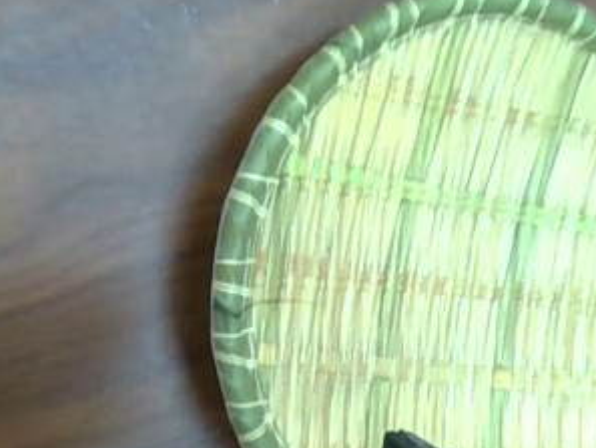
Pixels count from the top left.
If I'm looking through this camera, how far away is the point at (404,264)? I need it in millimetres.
Approx. 244 mm.

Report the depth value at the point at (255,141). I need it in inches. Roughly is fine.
Approx. 8 in.

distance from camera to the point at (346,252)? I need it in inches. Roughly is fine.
Approx. 9 in.

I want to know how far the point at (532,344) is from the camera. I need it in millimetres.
Approx. 266 mm.

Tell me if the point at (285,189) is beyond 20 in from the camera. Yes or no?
No.

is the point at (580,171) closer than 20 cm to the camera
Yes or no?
No.

